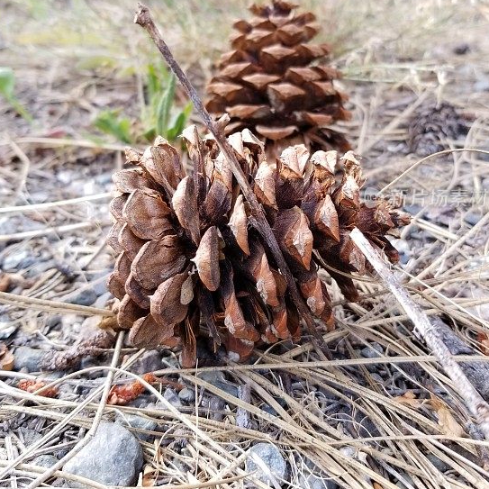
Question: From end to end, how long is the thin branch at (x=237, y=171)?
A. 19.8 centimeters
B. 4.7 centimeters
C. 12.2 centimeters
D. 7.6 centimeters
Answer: C

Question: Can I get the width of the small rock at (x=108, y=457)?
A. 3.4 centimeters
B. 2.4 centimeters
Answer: B

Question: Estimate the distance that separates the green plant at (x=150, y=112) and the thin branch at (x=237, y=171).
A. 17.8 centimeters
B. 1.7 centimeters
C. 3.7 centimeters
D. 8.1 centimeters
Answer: A

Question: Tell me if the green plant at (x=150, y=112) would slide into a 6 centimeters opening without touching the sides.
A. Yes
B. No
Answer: A

